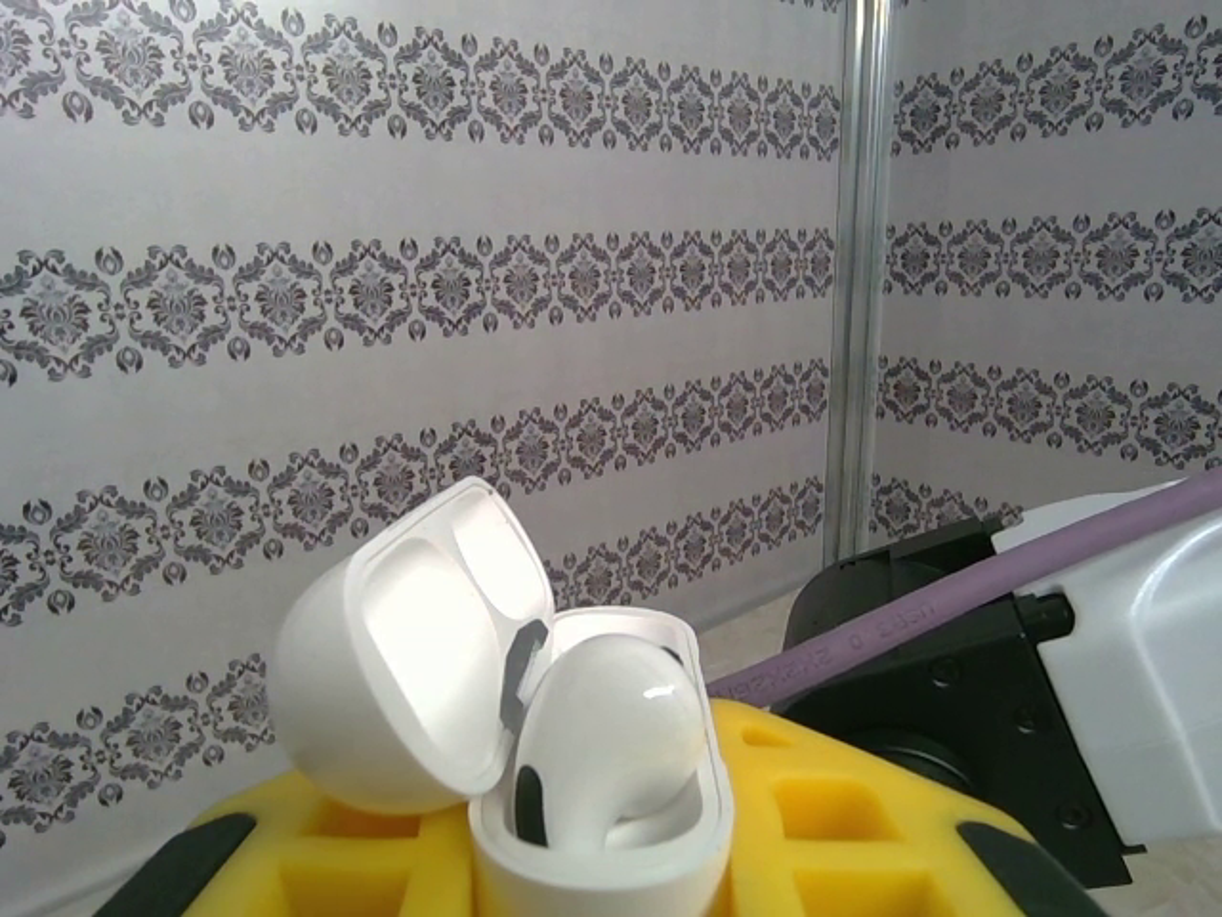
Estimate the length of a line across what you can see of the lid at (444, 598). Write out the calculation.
Physical span ≈ 2.6 cm
Edge pixels: (412, 511), (505, 760)
Span in the image = √((505 − 412)² + (760 − 511)²) = 266 px
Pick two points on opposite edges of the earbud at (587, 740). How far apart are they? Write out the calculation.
Physical span ≈ 1.5 cm
Edge pixels: (523, 723), (694, 770)
Span in the image = √((694 − 523)² + (770 − 723)²) = 177 px
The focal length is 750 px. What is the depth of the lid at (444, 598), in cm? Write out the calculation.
Depth = focal length × physical span ÷ span in the image = 750 × 2.6 ÷ 266 = 7.3 cm
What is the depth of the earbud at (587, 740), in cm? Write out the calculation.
Depth = focal length × physical span ÷ span in the image = 750 × 1.5 ÷ 177 = 6.4 cm
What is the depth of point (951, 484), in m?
0.768
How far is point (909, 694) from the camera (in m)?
0.149
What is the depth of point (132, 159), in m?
0.415
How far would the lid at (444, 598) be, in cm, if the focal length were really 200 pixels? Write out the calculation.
Depth = focal length × physical span ÷ span in the image = 200 × 2.6 ÷ 266 = 2.0 cm
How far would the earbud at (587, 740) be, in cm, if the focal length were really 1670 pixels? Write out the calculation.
Depth = focal length × physical span ÷ span in the image = 1670 × 1.5 ÷ 177 = 14.2 cm
